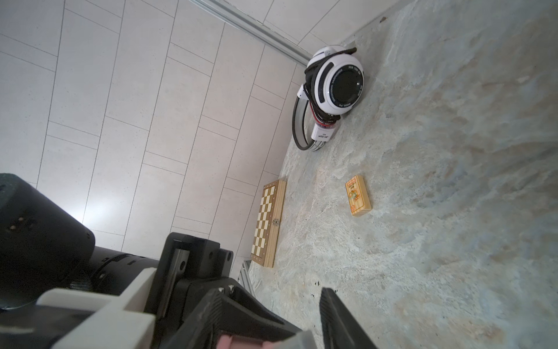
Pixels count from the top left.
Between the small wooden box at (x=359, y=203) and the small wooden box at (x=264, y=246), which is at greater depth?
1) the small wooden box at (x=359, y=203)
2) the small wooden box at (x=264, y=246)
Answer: 2
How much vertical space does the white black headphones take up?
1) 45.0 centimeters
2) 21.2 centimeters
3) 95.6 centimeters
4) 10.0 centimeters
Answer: 4
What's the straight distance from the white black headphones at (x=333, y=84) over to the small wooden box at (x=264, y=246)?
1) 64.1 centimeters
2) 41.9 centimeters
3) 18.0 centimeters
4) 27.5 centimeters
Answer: 2
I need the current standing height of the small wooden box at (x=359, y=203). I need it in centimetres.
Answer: 1.5 centimeters
